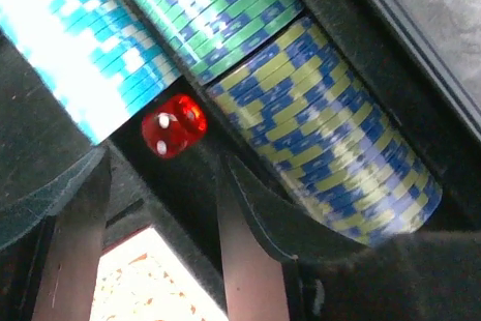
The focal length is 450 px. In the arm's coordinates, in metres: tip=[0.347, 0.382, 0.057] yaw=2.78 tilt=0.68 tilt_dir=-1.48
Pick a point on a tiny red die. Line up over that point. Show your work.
Tiny red die: at (174, 125)
Going straight down, the gripper lands at: (177, 143)
Error right in the picture ≈ -0.002 m
Error up in the picture ≈ 0.007 m
Picture right, in the arm's axes = (cos(yaw), sin(yaw)) = (cos(2.78), sin(2.78)) = (-0.935, 0.354)
Picture up, in the arm's axes = (-sin(yaw), cos(yaw)) = (-0.354, -0.935)
Move = error right × picture right + error up × picture up = -0.002 × (-0.935, 0.354) + 0.007 × (-0.354, -0.935) = (-0.001, -0.007) m
New position = tip + move = (0.347, 0.382) + (-0.001, -0.007) = (0.346, 0.375) m
Distance to move = √((-0.001)² + (-0.007)²) = 0.007 m
Lined up to begin with (within 0.02 m)? 0.007 < 0.02, so yes
